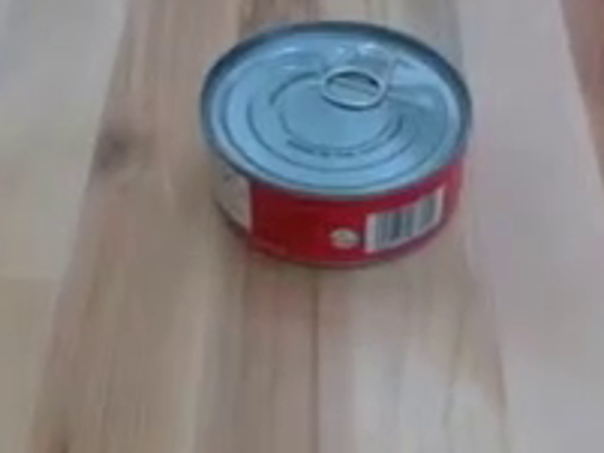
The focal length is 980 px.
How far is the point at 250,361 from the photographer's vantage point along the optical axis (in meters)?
0.285

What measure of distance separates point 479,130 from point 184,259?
4.68 inches

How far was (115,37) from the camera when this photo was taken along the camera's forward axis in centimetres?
39.5

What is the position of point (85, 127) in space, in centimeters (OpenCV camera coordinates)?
(-7.3, -3.3, 35.8)

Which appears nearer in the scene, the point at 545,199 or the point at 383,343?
the point at 383,343

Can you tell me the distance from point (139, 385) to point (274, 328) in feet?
0.139

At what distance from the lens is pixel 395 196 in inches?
11.51

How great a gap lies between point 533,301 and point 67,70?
0.634ft

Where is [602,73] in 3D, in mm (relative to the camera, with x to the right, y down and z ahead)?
(119, -60, 382)

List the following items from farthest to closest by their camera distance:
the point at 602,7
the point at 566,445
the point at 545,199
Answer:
the point at 602,7 → the point at 545,199 → the point at 566,445

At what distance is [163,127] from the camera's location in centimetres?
35.8

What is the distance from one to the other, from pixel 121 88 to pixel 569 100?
0.543ft

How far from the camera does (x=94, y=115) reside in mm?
364

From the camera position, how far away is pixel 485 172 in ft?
1.119

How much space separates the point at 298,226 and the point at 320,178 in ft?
0.052

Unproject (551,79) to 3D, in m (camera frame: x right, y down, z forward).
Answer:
(0.097, -0.057, 0.378)

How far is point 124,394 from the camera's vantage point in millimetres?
278

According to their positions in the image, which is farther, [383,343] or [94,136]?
[94,136]

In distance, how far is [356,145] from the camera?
0.305 meters

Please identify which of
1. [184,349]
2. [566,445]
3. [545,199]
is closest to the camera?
[566,445]

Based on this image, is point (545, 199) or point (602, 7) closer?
point (545, 199)

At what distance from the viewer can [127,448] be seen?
0.869ft
